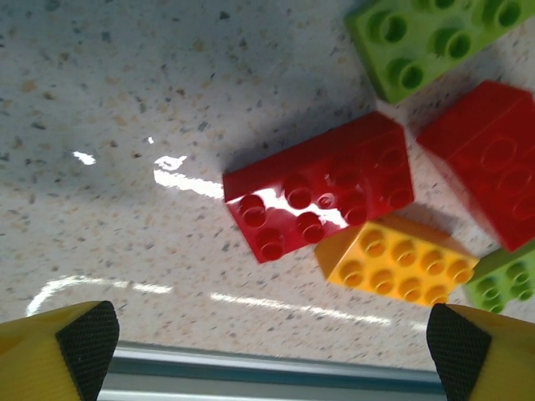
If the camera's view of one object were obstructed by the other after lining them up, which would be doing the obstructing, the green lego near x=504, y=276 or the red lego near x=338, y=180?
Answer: the red lego
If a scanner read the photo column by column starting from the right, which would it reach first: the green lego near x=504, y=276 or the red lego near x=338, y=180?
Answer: the green lego
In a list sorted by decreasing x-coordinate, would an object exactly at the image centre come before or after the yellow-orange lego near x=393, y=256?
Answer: after
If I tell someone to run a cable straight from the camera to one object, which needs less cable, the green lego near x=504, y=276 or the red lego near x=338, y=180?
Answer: the red lego
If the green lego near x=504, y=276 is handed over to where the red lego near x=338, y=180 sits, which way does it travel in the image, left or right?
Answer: left
